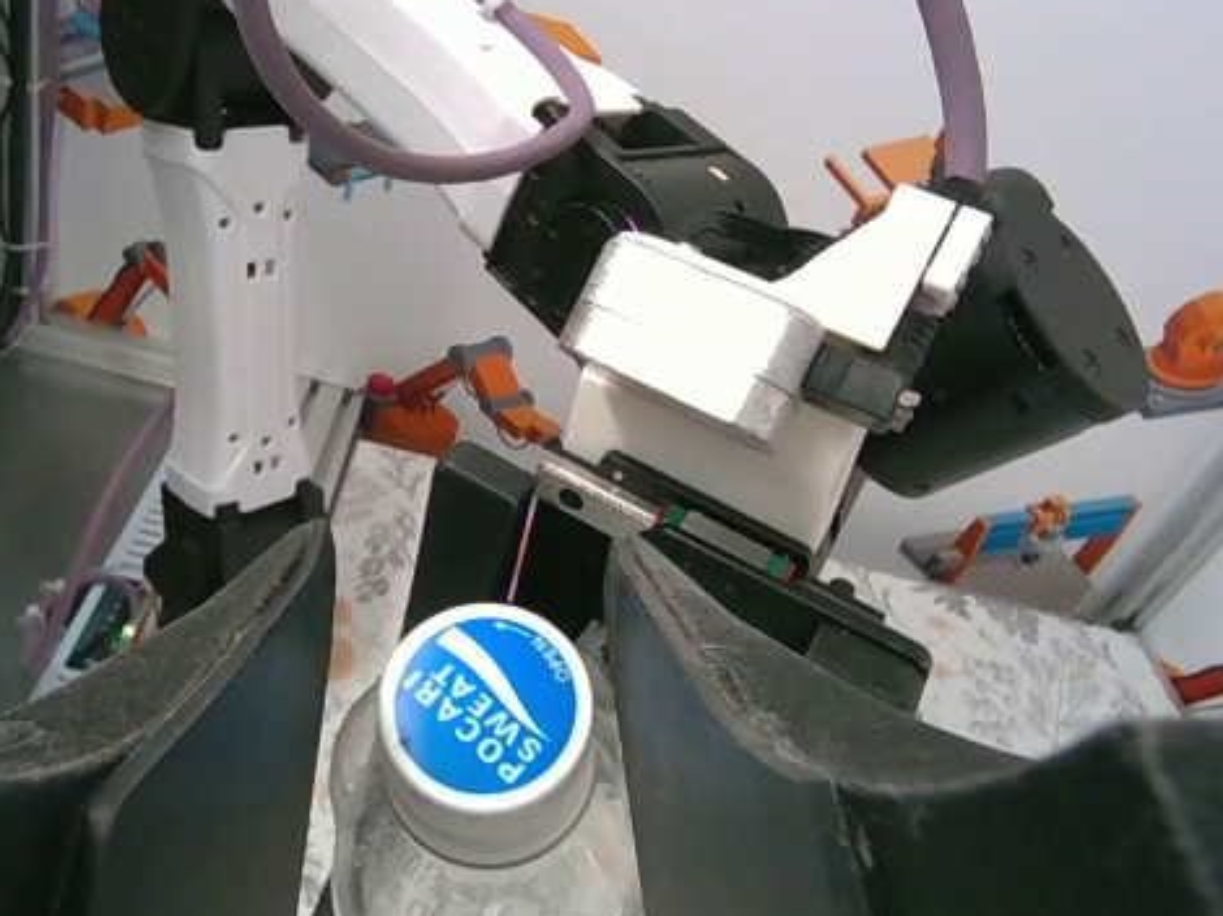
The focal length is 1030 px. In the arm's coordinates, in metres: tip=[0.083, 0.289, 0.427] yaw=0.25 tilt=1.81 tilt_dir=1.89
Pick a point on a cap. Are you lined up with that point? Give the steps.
Cap: at (485, 735)
Where the gripper would land if lowered vertically: below the image
Offset right in the image ≈ 0.005 m
Offset up in the image ≈ -0.026 m, ignoring height (the point only appears above the landing spot because of the viewpoint)
Image right, in the arm's axes = (cos(yaw), sin(yaw)) = (cos(0.25), sin(0.25)) = (0.969, 0.247)
Image up, in the arm's axes = (-sin(yaw), cos(yaw)) = (-0.247, 0.969)
Move = offset right × image right + offset up × image up = 0.005 × (0.969, 0.247) + (-0.026) × (-0.247, 0.969) = (0.011, -0.024) m
Target = tip + move = (0.083, 0.289) + (0.011, -0.024) = (0.094, 0.265) m
Length of the move = √(0.011² + (-0.024)²) = 0.026 m
Lined up (within 0.02 m)? 0.026 ≥ 0.02, so no
